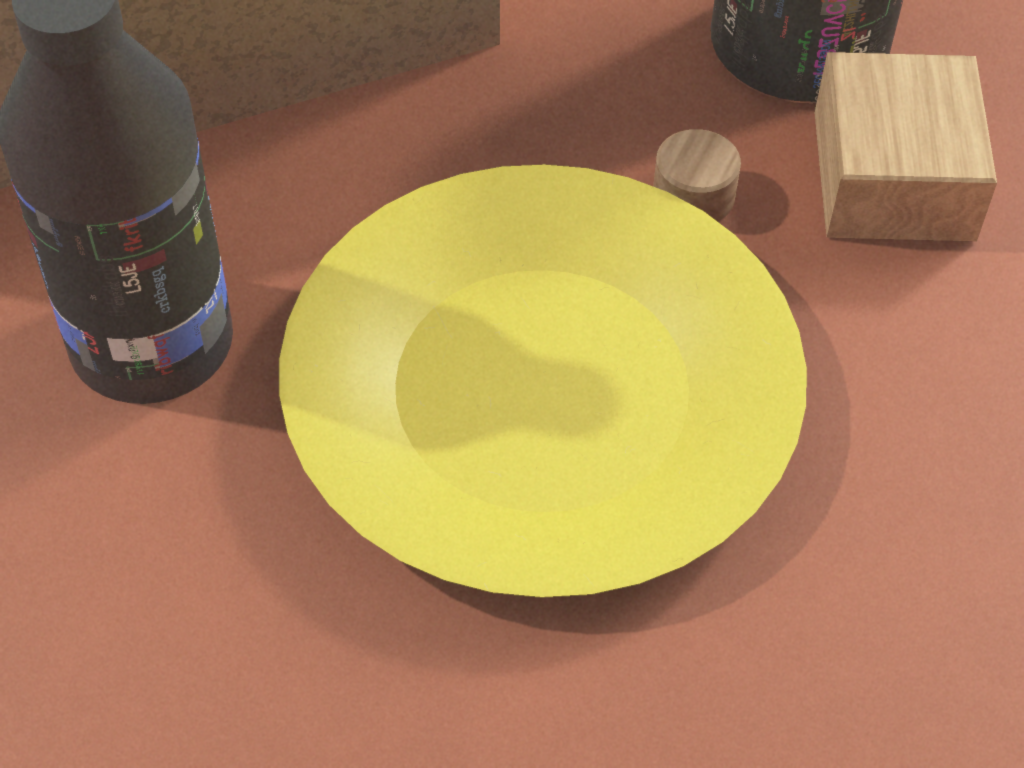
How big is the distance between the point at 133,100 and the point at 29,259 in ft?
0.518

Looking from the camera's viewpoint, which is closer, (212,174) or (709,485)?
(709,485)

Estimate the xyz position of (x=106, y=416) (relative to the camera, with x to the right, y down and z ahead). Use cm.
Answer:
(-14.4, 1.2, 65.1)

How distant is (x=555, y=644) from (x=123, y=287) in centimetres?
18.3

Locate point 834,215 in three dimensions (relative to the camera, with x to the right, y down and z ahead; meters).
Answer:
(0.121, -0.063, 0.689)

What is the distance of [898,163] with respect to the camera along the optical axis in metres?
0.675

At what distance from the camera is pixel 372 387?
2.134 feet

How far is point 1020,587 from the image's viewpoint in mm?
616

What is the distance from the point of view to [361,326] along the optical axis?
66.2 cm

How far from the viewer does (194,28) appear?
2.250 feet

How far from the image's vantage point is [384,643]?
0.602 m

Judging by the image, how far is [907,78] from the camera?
0.700 meters

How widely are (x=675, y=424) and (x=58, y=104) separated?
0.238 metres

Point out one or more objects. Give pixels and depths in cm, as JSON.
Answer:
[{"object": "plate", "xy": [542, 380], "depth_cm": 65.7}, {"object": "block", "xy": [903, 147], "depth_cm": 68.0}]

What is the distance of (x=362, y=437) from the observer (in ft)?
2.082

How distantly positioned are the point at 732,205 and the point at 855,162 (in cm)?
5.3

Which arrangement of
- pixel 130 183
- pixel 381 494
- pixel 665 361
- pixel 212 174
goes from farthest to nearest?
pixel 212 174
pixel 665 361
pixel 381 494
pixel 130 183

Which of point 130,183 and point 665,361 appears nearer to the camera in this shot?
point 130,183
